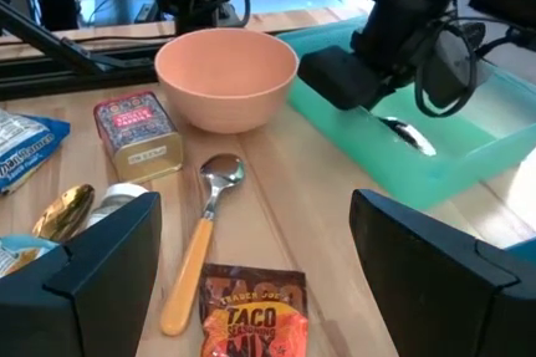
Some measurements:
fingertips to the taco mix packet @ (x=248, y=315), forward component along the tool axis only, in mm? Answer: 122 mm
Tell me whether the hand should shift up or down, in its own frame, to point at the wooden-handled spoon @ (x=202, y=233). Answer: down
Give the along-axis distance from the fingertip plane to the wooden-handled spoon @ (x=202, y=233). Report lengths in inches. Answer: 7.5 in
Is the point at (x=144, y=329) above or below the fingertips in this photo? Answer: below
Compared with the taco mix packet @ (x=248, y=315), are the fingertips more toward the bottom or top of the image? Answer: top
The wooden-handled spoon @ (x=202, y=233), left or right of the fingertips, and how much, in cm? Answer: left by 3.2 cm
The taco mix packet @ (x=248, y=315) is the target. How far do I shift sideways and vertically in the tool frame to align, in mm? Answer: right by 3 mm; down by 152 mm
